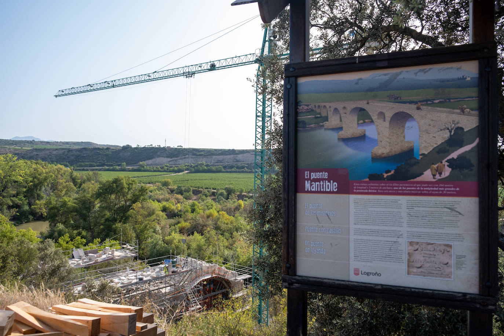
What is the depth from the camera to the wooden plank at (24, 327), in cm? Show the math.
Edge pixels: (12, 326), (36, 330)
Actual size across the line of sight ≈ 19.9 cm
Size in the image = √((36 - 12)² + (330 - 326)²) = 24 px
Focal length ≈ 320 px
Distance from the camera = focal length · actual size / size in the image = 320 · 19.9 / 24 = 265.3 cm
